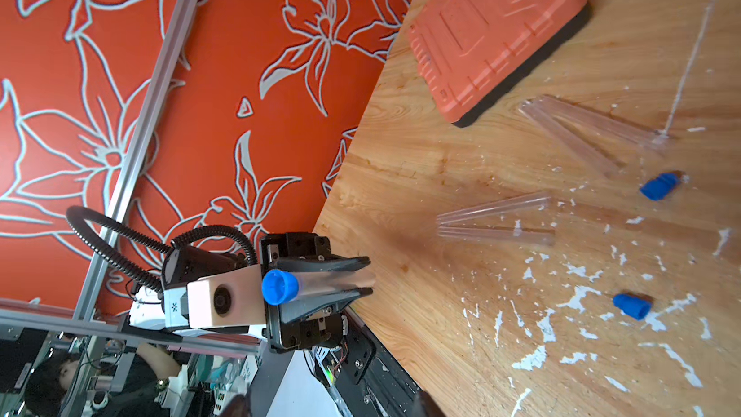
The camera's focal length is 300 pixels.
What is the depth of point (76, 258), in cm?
63.4
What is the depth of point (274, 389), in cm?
71.8
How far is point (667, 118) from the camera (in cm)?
28.0
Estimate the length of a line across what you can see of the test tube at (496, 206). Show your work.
Actual span ≈ 14.6 cm
Endpoints: (437, 217), (550, 197)
Apparent span = √((550 - 437)² + (217 - 197)²) = 115 px
